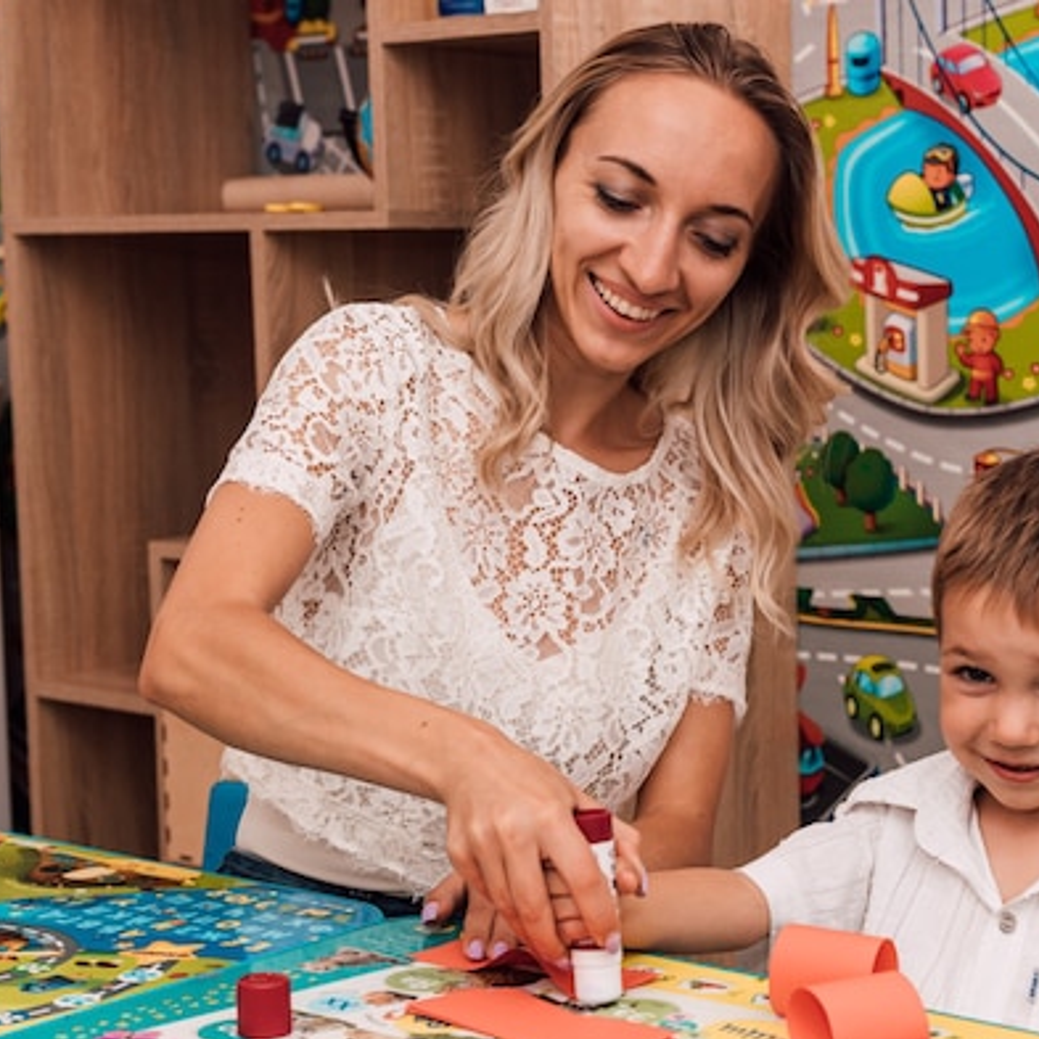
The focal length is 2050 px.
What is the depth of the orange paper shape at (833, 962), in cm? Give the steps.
Edges: (768, 996), (894, 944)
Physical span ≈ 8.3 cm
Span in the image = √((894 − 768)² + (996 − 944)²) = 136 px
Depth = focal length × physical span ÷ span in the image = 2050 × 8.3 ÷ 136 = 125.1 cm
